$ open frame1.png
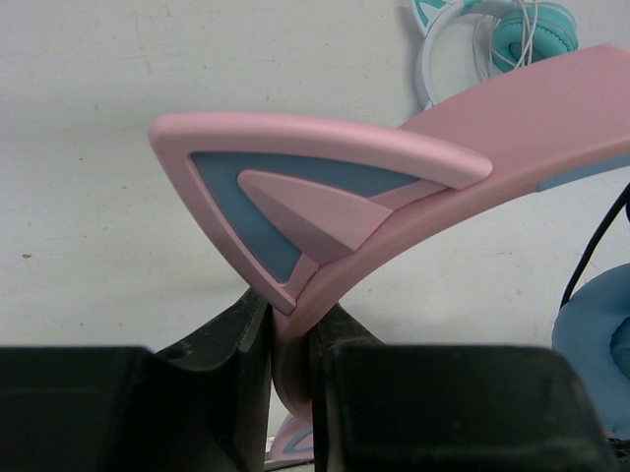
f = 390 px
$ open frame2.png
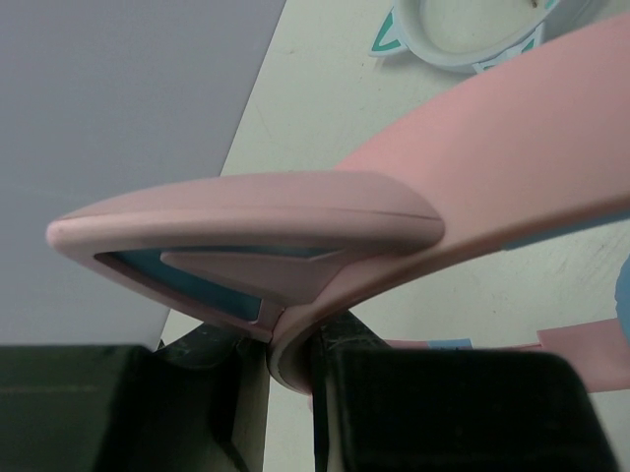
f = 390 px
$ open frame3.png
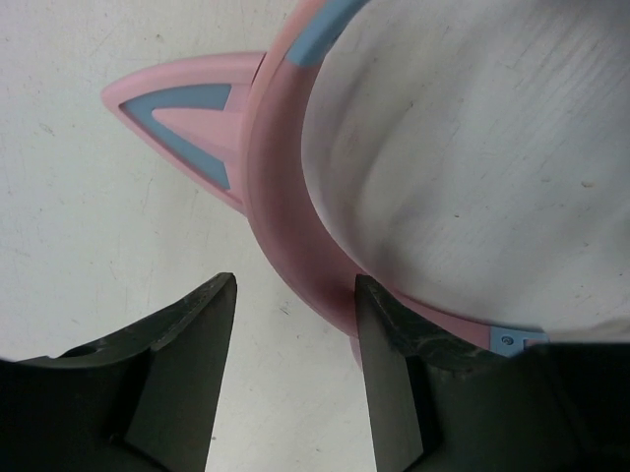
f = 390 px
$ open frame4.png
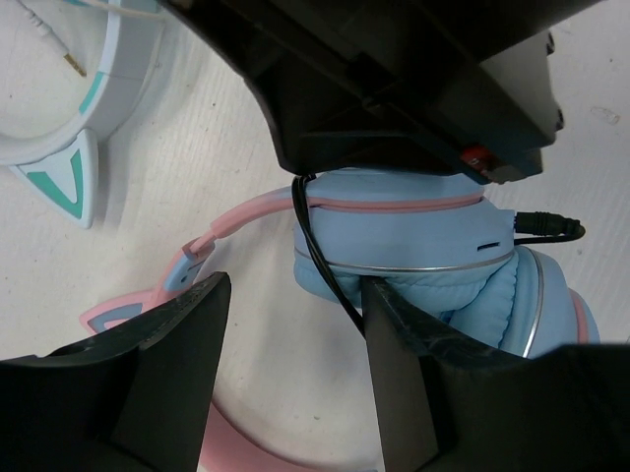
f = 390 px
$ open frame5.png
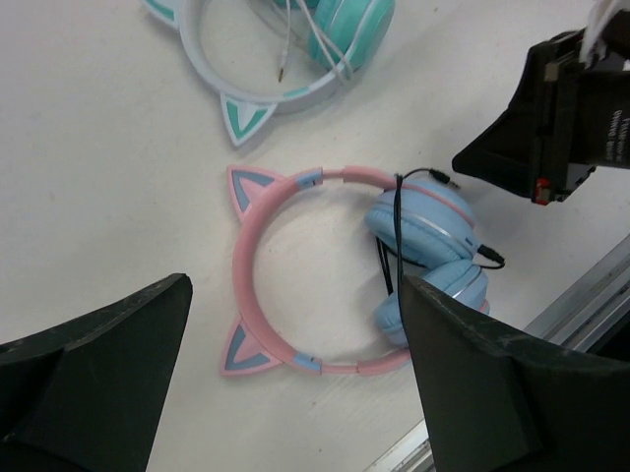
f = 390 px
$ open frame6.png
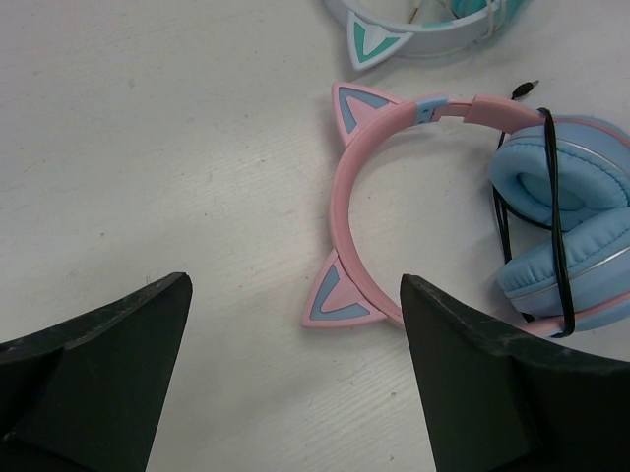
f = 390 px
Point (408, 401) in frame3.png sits seven centimetres from the camera.
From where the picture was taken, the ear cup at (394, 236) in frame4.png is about thirteen centimetres away.
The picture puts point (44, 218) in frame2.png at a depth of fifty-two centimetres.
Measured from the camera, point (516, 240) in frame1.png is forty-seven centimetres away.
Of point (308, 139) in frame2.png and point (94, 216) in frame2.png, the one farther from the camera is point (308, 139) in frame2.png.
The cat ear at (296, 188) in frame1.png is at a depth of eight centimetres.
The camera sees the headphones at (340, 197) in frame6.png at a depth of twenty-five centimetres.
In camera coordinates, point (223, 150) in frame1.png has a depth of seven centimetres.
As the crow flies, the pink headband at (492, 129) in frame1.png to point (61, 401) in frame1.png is eight centimetres.
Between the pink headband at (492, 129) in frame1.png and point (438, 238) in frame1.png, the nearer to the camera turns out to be the pink headband at (492, 129) in frame1.png.
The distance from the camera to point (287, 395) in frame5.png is thirty-three centimetres.
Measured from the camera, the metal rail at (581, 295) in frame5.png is thirty-six centimetres away.
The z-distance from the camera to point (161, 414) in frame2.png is four centimetres.
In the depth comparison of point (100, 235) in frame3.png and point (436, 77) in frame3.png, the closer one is point (436, 77) in frame3.png.
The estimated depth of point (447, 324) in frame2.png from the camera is thirty-one centimetres.
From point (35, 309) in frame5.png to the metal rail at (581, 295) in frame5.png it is forty-nine centimetres.
